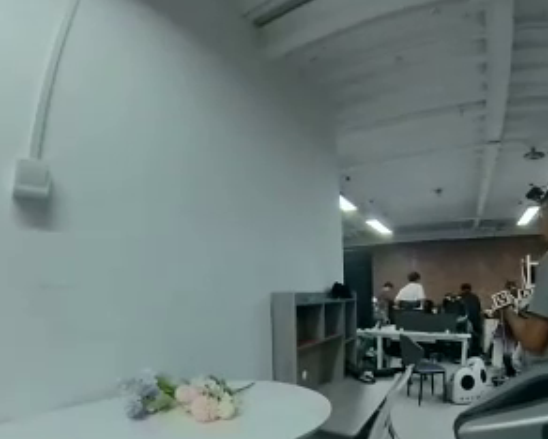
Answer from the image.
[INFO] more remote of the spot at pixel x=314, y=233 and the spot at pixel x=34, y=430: spot at pixel x=314, y=233
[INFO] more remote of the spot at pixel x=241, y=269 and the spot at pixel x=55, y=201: spot at pixel x=241, y=269
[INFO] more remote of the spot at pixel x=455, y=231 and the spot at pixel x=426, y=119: spot at pixel x=455, y=231
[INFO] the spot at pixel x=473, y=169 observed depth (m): 3.27
